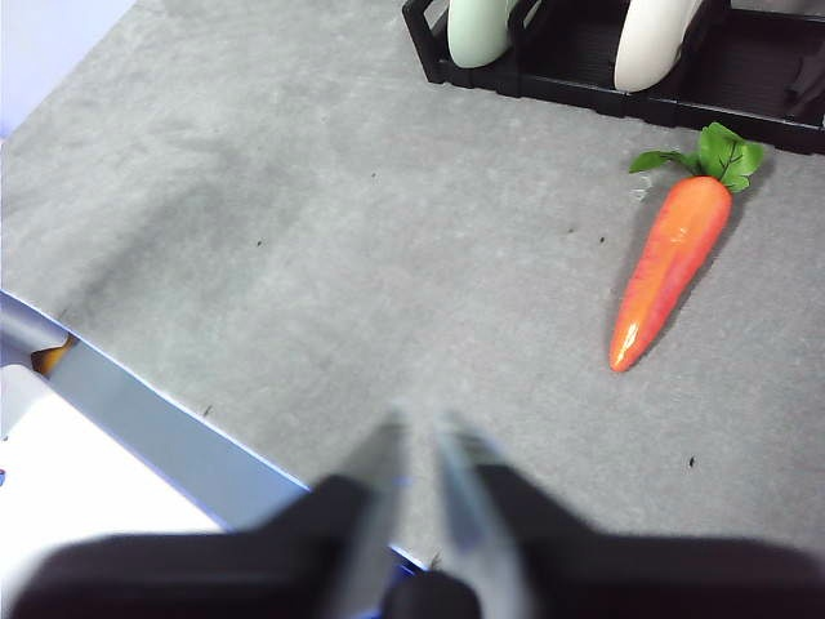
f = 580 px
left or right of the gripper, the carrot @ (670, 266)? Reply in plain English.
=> The side of the gripper that the carrot @ (670, 266) is on is the right.
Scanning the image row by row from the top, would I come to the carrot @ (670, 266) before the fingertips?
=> Yes.
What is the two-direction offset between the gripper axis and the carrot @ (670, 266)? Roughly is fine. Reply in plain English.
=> To line the gripper up with the carrot @ (670, 266) in its own frame, it should move 16 centimetres to the right and 4 centimetres down.
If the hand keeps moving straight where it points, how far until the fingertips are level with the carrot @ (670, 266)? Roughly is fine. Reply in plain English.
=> To be level with the carrot @ (670, 266), the gripper must still advance 24 centimetres.
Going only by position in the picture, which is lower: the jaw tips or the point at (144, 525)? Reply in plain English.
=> The point at (144, 525) is lower in the picture.
